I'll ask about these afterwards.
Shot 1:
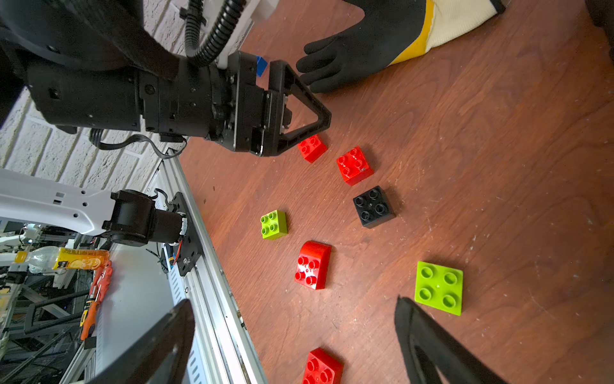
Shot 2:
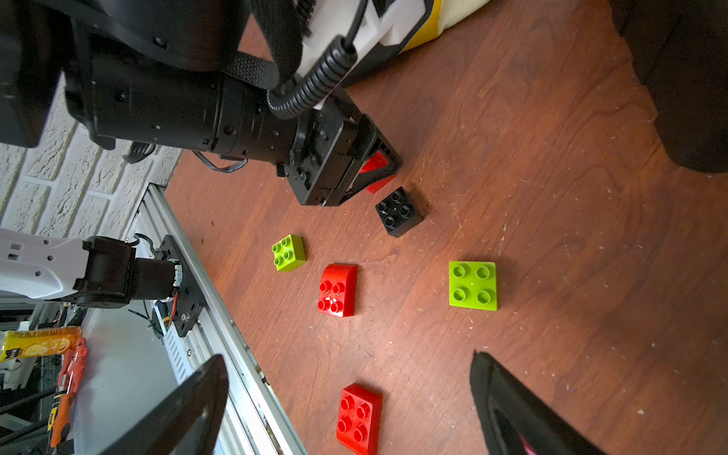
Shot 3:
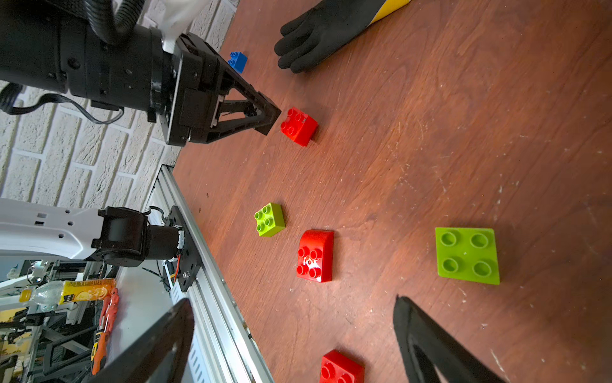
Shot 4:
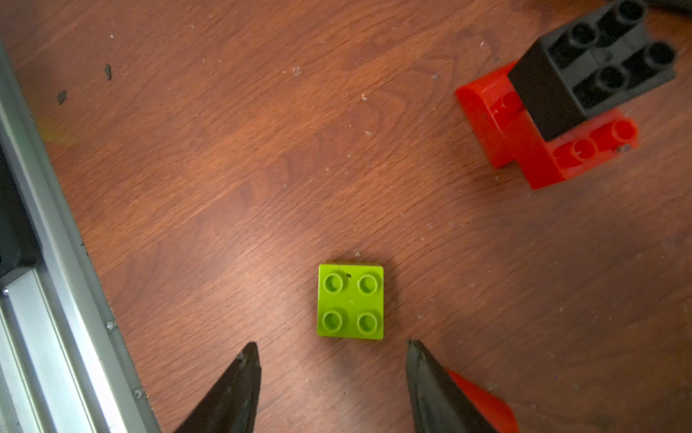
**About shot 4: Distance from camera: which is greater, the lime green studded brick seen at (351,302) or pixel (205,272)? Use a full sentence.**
Of the lime green studded brick seen at (351,302) and pixel (205,272), the more distant from the viewpoint is pixel (205,272).

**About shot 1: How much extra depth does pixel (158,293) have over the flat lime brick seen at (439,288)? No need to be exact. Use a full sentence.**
Measured from the camera, pixel (158,293) sits behind the flat lime brick seen at (439,288) by 12 inches.

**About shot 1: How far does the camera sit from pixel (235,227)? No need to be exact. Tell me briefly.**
Pixel (235,227) is at a depth of 15 inches.

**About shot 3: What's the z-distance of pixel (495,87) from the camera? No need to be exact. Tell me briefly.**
From the lens, pixel (495,87) is about 6 inches away.

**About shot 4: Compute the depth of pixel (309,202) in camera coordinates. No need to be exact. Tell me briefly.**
The distance between the lens and pixel (309,202) is 6 inches.

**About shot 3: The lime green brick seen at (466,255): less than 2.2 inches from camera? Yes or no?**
No.

